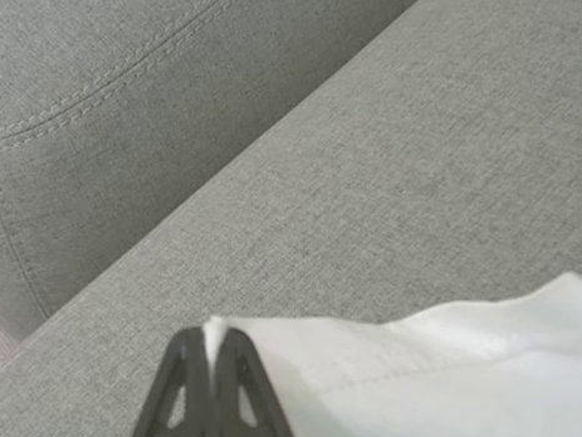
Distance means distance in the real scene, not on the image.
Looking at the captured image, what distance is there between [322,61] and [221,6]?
6.9 centimetres

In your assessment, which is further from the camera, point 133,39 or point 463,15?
point 133,39

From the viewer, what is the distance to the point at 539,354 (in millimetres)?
159

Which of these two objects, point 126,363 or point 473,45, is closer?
point 126,363

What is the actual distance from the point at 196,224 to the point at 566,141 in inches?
4.75

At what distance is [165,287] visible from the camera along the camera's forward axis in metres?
0.199

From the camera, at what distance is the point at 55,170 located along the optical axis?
29.8 cm

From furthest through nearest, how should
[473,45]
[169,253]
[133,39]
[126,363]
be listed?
[133,39]
[473,45]
[169,253]
[126,363]

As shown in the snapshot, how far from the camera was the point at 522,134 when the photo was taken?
0.694ft

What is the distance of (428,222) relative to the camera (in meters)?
0.196

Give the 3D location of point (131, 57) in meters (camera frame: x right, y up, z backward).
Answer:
(-0.079, 0.080, -0.308)

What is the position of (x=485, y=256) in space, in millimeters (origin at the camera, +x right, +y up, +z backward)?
(55, -11, -185)

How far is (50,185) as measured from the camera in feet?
0.980

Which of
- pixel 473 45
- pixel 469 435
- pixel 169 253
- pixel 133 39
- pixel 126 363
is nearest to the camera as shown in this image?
pixel 469 435

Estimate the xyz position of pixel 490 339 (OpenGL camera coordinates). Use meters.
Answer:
(0.051, -0.031, -0.163)

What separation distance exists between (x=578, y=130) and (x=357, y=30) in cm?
19.5

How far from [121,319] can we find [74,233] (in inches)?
5.37

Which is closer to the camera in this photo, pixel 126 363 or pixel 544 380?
pixel 544 380

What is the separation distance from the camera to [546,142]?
0.682 ft

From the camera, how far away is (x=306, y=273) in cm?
19.2

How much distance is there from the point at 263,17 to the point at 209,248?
0.178 m

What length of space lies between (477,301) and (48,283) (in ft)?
0.786

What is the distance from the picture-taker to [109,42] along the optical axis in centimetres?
30.7
